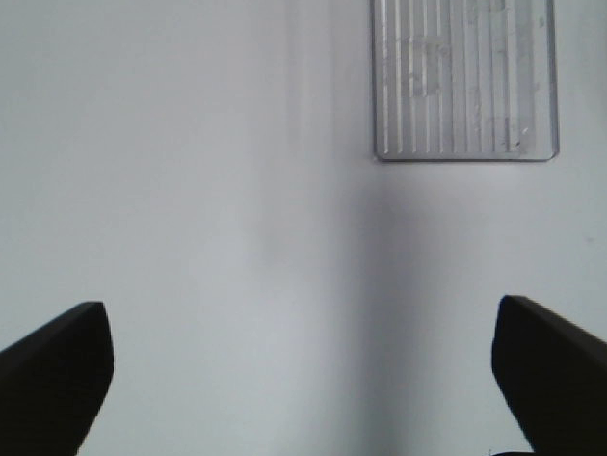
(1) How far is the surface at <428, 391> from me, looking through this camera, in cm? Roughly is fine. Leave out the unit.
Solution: 40
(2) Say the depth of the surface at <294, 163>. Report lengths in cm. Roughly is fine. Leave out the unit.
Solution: 40
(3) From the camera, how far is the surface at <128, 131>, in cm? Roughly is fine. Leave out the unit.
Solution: 40
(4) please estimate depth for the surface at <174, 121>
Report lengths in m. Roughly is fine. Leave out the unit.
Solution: 0.40
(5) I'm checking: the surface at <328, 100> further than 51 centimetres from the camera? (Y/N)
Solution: N
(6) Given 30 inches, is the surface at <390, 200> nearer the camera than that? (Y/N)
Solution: Y
